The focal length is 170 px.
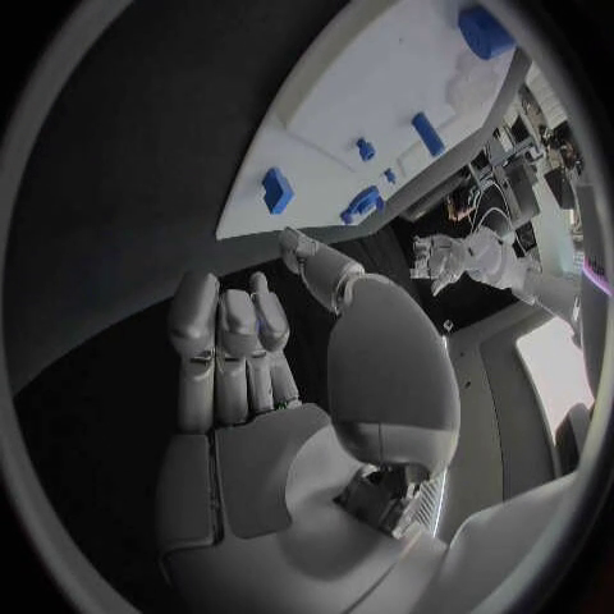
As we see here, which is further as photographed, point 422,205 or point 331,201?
point 422,205

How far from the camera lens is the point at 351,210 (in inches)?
10.82

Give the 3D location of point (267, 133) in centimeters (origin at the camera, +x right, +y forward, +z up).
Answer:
(-2.2, 8.9, 8.9)

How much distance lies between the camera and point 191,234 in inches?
5.46

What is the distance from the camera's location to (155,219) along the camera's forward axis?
9.5cm

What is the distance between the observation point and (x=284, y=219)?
0.685 ft

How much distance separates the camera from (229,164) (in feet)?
0.330

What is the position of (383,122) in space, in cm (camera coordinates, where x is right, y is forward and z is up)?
(7.0, 10.7, 12.7)

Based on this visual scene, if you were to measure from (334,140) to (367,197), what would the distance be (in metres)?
0.174

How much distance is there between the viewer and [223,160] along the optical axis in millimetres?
95

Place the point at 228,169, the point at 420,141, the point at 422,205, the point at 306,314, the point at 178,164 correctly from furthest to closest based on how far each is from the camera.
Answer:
the point at 422,205, the point at 306,314, the point at 420,141, the point at 228,169, the point at 178,164

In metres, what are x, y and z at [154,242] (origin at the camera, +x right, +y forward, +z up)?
(-0.125, 0.112, 0.043)

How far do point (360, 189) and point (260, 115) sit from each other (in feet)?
0.685

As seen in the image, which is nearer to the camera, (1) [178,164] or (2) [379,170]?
(1) [178,164]

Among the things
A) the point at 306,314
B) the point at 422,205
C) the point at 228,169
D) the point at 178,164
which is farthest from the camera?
the point at 422,205

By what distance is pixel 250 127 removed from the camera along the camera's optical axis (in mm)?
84

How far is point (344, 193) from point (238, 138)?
183 millimetres

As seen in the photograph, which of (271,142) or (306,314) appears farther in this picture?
(306,314)

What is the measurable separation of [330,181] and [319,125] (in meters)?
0.095

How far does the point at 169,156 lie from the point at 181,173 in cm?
1.5

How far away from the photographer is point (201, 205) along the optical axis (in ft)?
0.386

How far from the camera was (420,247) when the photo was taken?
32.3 centimetres

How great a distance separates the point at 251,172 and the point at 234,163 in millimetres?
14
